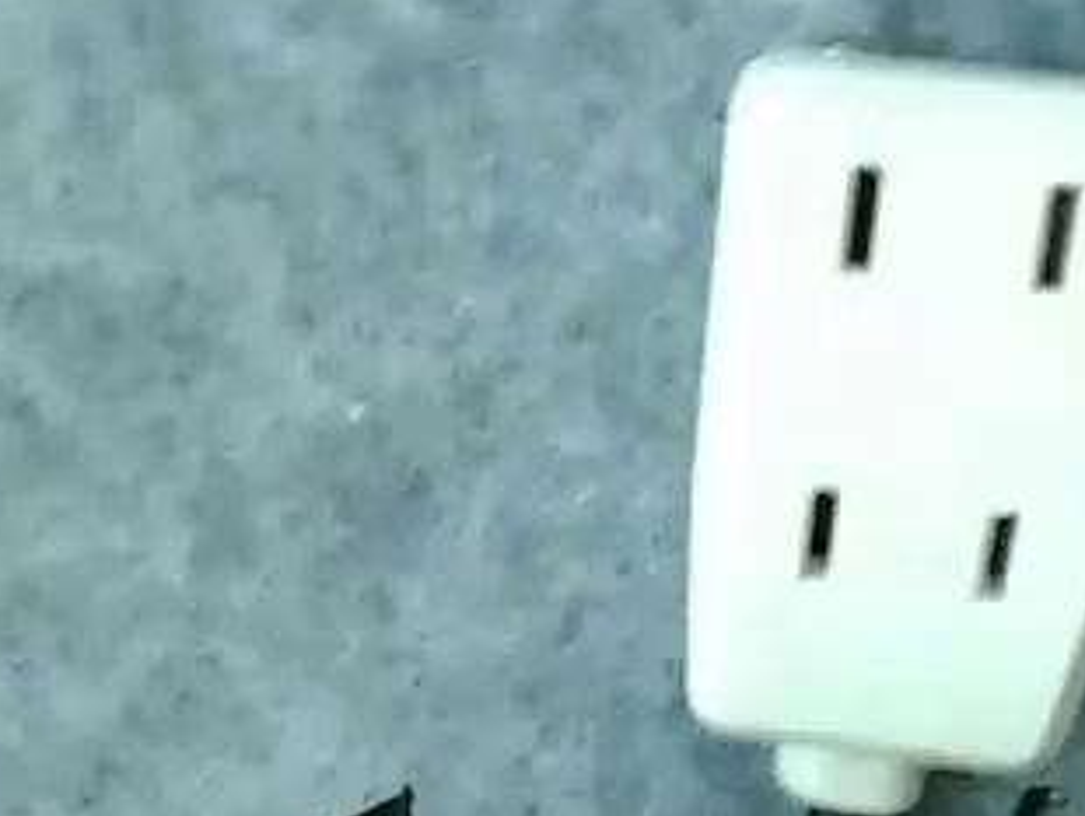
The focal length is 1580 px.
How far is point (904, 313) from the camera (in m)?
0.101
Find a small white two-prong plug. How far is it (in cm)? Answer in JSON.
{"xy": [960, 246], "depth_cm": 9.9}
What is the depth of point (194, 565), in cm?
13.7
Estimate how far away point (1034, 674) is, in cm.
10.9
